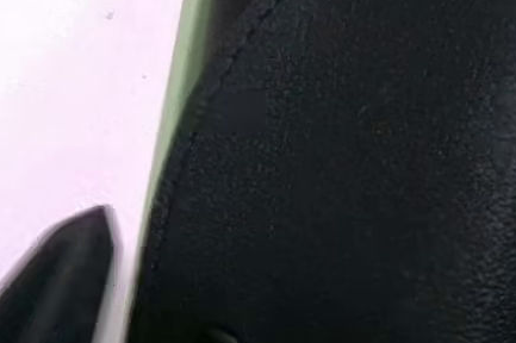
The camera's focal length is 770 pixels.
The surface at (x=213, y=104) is 1.2 inches above the table.
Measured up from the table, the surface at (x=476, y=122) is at 1.5 inches.
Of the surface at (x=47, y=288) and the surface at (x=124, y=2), the surface at (x=124, y=2) is lower.
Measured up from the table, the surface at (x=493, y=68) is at 1.5 inches.
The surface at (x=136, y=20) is 0.0 inches above the table.
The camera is 5.5 inches above the table.
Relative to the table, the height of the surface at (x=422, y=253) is 1.4 inches.
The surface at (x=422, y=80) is 1.4 inches above the table.
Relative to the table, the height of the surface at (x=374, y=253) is 1.4 inches.
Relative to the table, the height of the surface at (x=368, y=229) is 1.4 inches.
